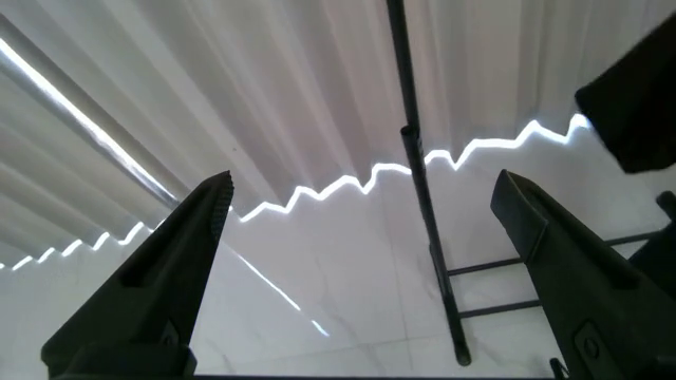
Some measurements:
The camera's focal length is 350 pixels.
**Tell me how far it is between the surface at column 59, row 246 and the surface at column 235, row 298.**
1.15 metres

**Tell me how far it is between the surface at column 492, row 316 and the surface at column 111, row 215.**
1.70 metres

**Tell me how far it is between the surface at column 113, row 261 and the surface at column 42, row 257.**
0.52 metres

